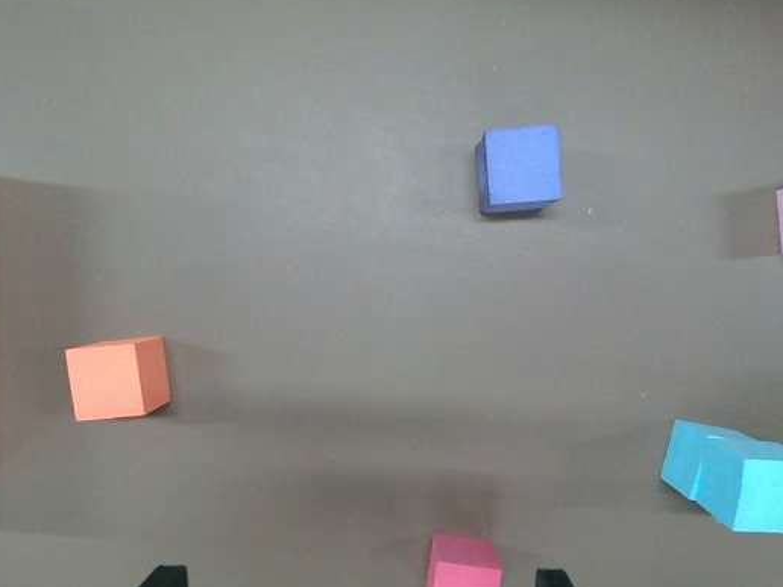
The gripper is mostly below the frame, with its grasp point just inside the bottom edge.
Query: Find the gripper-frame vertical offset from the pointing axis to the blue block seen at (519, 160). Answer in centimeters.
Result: Shift 19.5 cm up.
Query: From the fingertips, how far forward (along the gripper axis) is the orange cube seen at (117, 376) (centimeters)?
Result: About 33.1 cm, forward only.
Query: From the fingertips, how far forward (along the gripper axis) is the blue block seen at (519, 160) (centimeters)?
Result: About 32.6 cm, forward only.
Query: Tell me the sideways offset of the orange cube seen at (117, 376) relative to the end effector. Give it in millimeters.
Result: I'd say 229 mm left.
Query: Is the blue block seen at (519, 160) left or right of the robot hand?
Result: Confirmed: right.
